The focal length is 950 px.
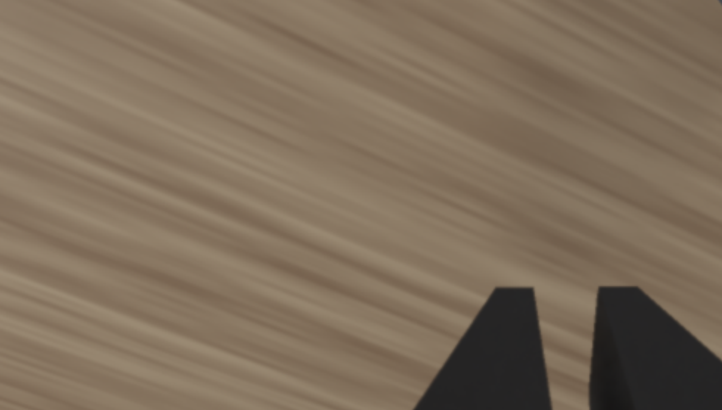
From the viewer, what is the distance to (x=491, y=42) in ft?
0.796

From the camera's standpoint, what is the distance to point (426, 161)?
10.39 inches

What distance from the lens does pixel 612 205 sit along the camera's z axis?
26.9cm

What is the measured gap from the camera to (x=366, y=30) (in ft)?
0.797

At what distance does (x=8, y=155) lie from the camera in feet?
0.888

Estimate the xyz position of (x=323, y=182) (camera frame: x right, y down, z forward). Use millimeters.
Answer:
(-10, -6, 270)

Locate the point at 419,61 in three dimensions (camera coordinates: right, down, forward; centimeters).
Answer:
(1.5, -3.7, 24.7)

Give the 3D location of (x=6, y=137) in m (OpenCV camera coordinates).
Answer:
(-0.095, -0.018, 0.267)

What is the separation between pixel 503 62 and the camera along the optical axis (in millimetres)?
246

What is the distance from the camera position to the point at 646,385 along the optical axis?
0.078 meters

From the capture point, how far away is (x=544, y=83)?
9.77 inches

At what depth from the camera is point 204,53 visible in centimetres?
25.0
